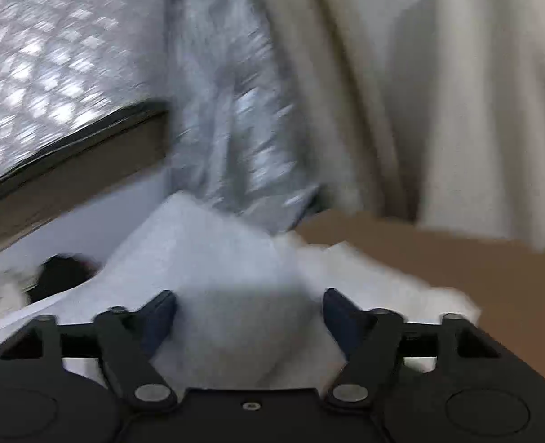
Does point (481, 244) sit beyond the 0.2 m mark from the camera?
yes
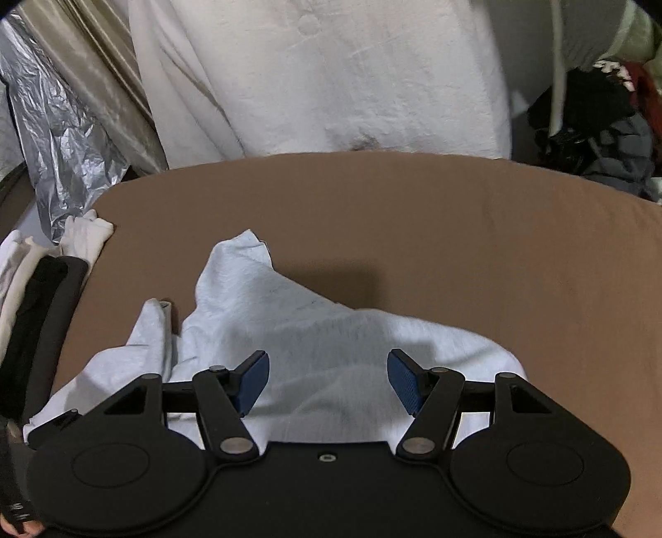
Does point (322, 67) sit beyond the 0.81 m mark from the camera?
no
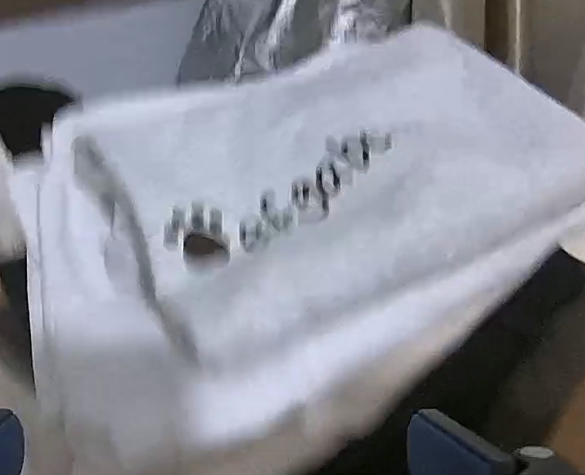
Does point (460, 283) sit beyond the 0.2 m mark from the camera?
yes
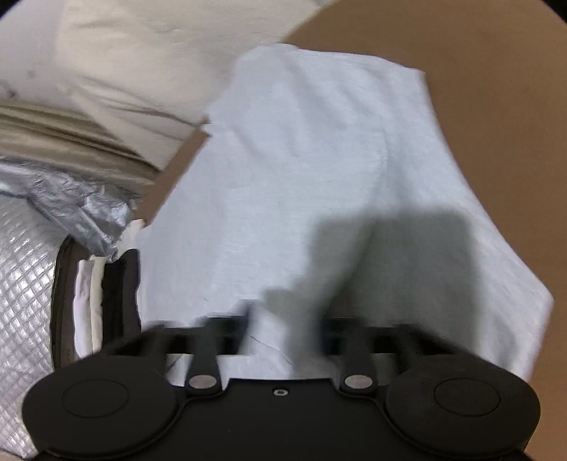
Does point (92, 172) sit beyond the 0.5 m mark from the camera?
yes
